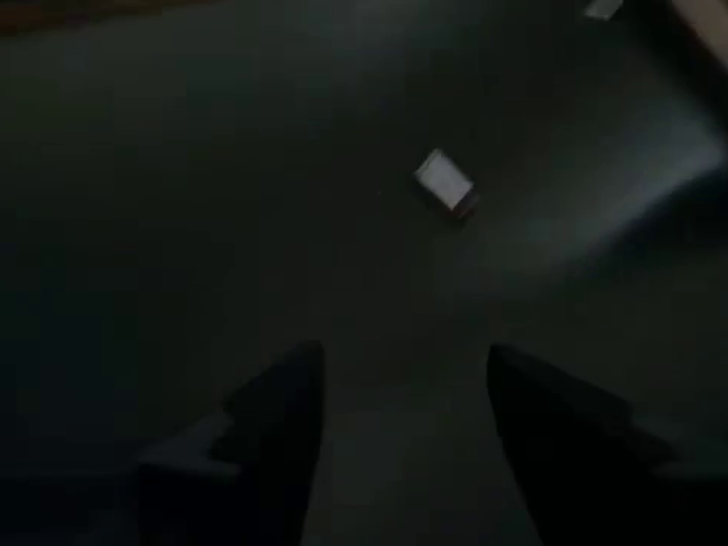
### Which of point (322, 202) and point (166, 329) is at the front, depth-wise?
Point (166, 329).

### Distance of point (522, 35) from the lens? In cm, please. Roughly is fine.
40 centimeters.

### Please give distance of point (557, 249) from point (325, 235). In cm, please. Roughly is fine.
16 centimeters.

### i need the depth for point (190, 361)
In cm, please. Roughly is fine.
21 centimeters.

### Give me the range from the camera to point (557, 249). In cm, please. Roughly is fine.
32 centimeters.

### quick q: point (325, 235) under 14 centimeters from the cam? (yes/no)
No.

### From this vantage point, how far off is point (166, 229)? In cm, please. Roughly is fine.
22 centimeters.

